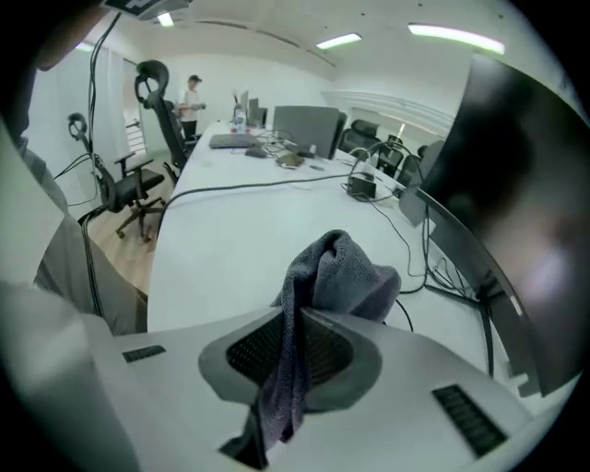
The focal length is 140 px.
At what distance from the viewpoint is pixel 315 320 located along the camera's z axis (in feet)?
0.273

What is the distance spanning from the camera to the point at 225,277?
6.03 inches

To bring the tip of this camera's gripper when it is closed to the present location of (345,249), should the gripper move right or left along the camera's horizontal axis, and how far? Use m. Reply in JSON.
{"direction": "right", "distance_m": 0.045}

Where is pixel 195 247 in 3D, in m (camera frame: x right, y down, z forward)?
(-0.139, 0.013, 0.172)

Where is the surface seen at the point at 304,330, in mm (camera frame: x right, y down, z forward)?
(8, 70, 94)

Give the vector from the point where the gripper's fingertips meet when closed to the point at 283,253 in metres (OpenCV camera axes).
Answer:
(-0.009, -0.031, 0.090)

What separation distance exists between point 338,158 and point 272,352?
3.218 feet

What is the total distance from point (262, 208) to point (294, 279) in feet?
0.642

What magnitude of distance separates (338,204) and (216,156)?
1.621 ft

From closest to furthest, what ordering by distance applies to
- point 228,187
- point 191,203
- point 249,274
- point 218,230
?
point 249,274 < point 218,230 < point 191,203 < point 228,187

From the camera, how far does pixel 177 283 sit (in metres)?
0.131

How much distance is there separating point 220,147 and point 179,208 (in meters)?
0.511

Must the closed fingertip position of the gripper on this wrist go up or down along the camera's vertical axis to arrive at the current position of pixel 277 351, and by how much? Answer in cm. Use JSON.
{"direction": "down", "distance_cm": 3.6}

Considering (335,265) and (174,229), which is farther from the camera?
(174,229)

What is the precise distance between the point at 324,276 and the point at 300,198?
250 mm

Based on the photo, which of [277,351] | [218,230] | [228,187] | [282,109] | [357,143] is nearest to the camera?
[277,351]

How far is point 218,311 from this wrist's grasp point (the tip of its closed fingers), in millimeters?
78

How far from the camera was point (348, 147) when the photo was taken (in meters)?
1.399

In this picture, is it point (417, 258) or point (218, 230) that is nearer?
point (218, 230)

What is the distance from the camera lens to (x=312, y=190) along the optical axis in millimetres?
366

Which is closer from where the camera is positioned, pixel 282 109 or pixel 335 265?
pixel 335 265

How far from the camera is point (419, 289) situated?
0.190m

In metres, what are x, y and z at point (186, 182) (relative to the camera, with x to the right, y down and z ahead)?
(-0.274, -0.141, 0.288)

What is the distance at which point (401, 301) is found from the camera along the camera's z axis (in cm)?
16.9

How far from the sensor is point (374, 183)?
1.224 ft

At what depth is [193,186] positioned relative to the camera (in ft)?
0.922

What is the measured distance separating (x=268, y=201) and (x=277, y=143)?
27.69 inches
